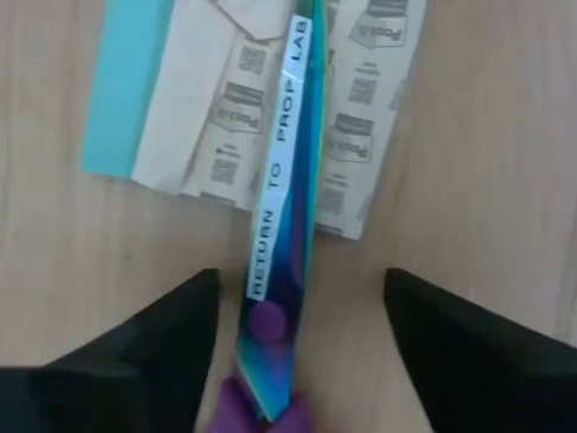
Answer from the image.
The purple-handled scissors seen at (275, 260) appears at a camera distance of 0.090 m.
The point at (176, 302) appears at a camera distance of 0.081 m.
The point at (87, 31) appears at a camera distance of 0.099 m.
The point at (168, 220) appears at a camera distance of 0.104 m.
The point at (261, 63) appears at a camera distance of 0.087 m.
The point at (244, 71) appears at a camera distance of 0.087 m.
